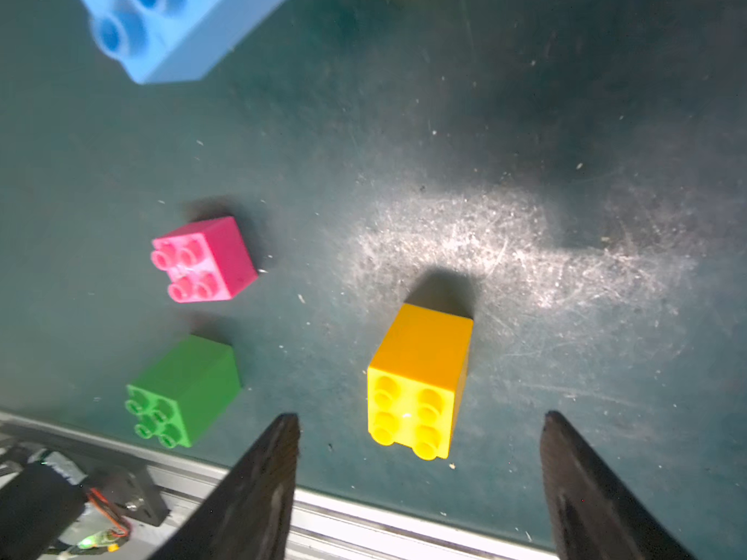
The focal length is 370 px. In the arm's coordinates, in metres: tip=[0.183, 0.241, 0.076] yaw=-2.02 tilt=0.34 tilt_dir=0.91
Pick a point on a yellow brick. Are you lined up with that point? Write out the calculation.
Yellow brick: at (417, 368)
Going straight down, the gripper lands at: (461, 296)
Error right in the image ≈ -0.008 m
Error up in the image ≈ -0.009 m
Image right, in the arm's axes = (cos(yaw), sin(yaw)) = (cos(-2.02), sin(-2.02)) = (-0.434, -0.901)
Image up, in the arm's axes = (-sin(yaw), cos(yaw)) = (0.901, -0.434)
Move = error right × image right + error up × image up = -0.008 × (-0.434, -0.901) + (-0.009) × (0.901, -0.434) = (-0.005, 0.011) m
Goal = tip + move = (0.183, 0.241) + (-0.005, 0.011) = (0.178, 0.252) m
Distance to move = √((-0.005)² + 0.011²) = 0.012 m
Lined up (within 0.02 m)? 0.012 < 0.02, so yes
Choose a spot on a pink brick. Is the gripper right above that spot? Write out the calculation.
Pink brick: at (202, 255)
Going straight down, the gripper lands at: (461, 296)
Error right in the image ≈ -0.112 m
Error up in the image ≈ 0.011 m
Image right, in the arm's axes = (cos(yaw), sin(yaw)) = (cos(-2.02), sin(-2.02)) = (-0.434, -0.901)
Image up, in the arm's axes = (-sin(yaw), cos(yaw)) = (0.901, -0.434)
Move = error right × image right + error up × image up = -0.112 × (-0.434, -0.901) + 0.011 × (0.901, -0.434) = (0.059, 0.096) m
Goal = tip + move = (0.183, 0.241) + (0.059, 0.096) = (0.242, 0.337) m
Distance to move = √(0.059² + 0.096²) = 0.113 m
Lined up (within 0.02 m)? 0.113 ≥ 0.02, so no
